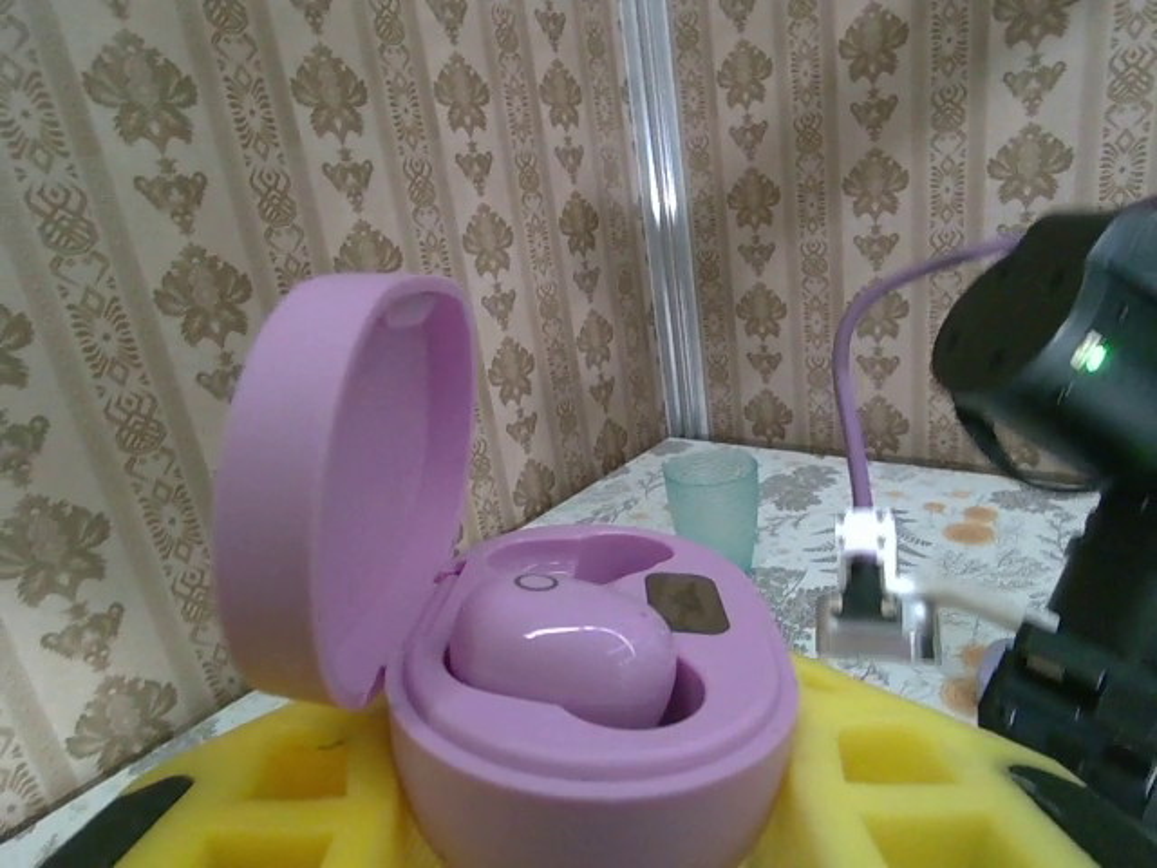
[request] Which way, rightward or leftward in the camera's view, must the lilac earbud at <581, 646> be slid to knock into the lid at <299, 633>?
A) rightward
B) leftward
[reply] B) leftward
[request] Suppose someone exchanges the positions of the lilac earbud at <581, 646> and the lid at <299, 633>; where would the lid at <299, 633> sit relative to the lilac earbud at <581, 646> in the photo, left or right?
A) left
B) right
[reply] B) right
